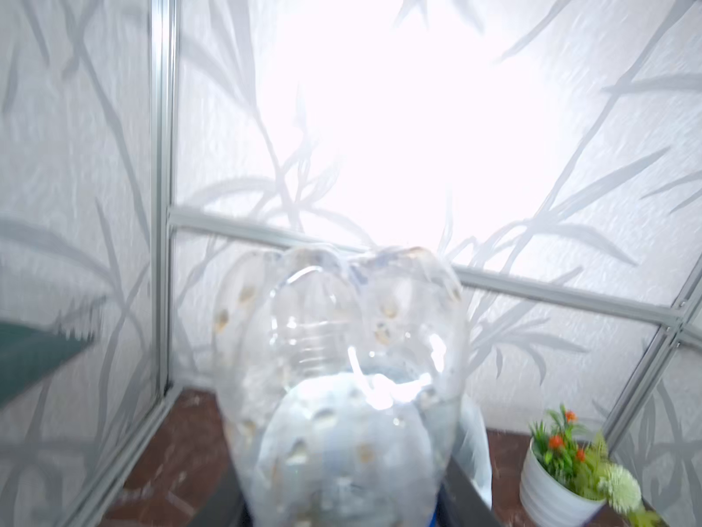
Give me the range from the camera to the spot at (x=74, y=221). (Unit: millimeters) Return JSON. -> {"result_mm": 407}
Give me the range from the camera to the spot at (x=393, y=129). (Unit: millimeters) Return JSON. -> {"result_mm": 588}
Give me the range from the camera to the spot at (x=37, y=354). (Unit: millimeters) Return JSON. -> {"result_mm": 280}
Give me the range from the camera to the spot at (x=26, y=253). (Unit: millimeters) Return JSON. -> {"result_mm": 347}
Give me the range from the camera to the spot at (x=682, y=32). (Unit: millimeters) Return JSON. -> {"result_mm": 560}
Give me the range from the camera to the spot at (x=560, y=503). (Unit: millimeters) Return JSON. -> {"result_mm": 541}
